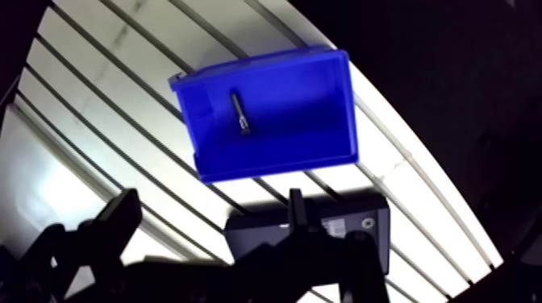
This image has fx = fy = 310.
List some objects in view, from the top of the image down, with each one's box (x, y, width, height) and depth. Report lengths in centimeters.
- blue plastic bin: [169, 46, 189, 137]; 33.0 cm
- metal tool: [231, 92, 20, 43]; 33.1 cm

